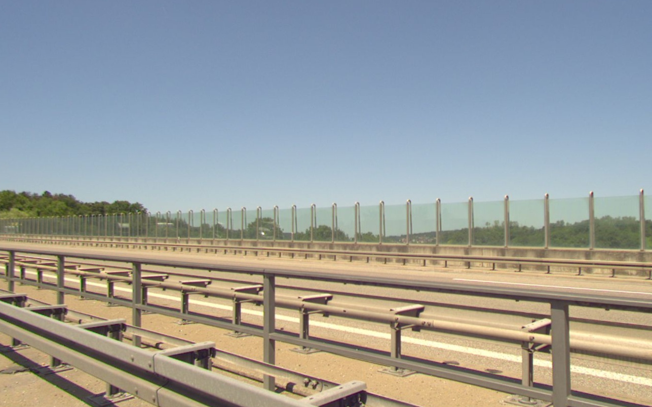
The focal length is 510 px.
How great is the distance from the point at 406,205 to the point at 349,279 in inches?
397

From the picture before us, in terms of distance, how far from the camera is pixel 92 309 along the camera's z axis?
932 cm

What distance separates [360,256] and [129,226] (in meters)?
33.7

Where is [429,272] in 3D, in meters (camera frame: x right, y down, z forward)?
(5.23, 3.37, 24.97)

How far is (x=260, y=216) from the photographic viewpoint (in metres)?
38.5

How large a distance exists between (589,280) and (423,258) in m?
8.41

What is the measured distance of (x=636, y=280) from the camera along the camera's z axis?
18.9 m

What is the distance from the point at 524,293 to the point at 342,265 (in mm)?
16194

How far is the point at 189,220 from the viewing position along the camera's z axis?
4565 centimetres

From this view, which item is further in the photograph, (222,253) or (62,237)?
(62,237)

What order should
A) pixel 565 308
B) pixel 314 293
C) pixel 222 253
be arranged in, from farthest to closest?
pixel 222 253, pixel 314 293, pixel 565 308

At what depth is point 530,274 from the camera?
22094 mm

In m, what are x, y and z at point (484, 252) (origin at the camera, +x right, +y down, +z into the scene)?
(7.92, 2.39, 24.74)

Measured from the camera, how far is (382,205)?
30.1m

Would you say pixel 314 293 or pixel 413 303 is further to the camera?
pixel 314 293

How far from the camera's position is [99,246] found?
2215 inches

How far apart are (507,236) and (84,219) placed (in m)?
54.0

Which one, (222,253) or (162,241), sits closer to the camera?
(222,253)

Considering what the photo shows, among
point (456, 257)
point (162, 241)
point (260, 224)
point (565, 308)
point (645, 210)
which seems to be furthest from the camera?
point (162, 241)

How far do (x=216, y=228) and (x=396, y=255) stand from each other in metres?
20.2

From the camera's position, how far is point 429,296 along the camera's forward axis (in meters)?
13.2

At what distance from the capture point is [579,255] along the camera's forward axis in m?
21.5

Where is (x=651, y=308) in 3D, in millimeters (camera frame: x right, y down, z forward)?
(7529, 2351, 11152)
